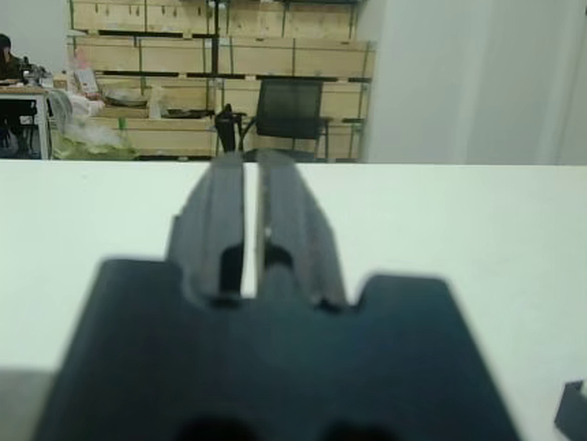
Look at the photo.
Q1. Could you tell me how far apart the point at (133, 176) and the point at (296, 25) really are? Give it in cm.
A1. That's roughly 263cm.

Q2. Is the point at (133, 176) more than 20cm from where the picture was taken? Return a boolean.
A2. True

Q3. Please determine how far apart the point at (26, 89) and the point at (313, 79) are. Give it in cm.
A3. I'd say 183cm.

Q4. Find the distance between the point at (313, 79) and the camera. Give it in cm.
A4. It's about 263cm away.

